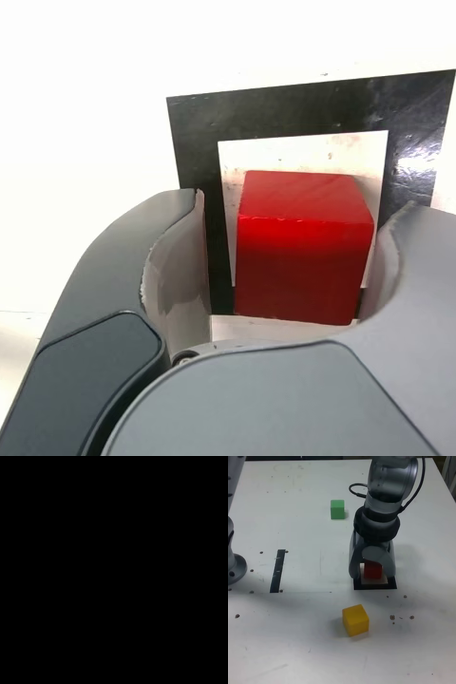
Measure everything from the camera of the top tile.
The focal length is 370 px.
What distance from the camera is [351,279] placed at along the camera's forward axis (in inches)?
4.57

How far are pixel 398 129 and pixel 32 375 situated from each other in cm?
13.4

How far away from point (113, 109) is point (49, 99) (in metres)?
0.03

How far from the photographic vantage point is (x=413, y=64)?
0.412ft

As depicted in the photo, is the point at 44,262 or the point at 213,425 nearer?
the point at 213,425

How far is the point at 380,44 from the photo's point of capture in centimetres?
12.4

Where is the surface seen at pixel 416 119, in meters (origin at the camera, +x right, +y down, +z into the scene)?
(0.065, -0.038, 0.134)

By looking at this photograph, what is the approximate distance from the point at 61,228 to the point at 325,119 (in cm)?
12.8

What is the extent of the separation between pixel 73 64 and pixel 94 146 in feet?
0.10

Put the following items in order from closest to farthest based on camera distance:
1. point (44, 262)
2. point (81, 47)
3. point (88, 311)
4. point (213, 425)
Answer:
point (213, 425) → point (88, 311) → point (81, 47) → point (44, 262)

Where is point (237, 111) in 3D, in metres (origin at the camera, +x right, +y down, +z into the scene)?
(0.004, -0.043, 0.139)

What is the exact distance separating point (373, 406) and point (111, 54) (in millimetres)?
135

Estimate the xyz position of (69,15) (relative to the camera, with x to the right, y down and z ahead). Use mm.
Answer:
(-57, -76, 128)

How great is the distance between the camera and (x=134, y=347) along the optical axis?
2.64 inches

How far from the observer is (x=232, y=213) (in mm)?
159

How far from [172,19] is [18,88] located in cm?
6.9

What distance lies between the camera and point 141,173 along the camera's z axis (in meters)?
0.15

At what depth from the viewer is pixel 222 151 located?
147mm

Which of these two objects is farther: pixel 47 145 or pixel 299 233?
pixel 47 145

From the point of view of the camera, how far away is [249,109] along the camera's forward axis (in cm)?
13.8

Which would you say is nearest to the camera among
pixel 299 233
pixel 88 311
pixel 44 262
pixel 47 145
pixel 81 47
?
pixel 88 311

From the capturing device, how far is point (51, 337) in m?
0.07

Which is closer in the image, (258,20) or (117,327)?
(117,327)
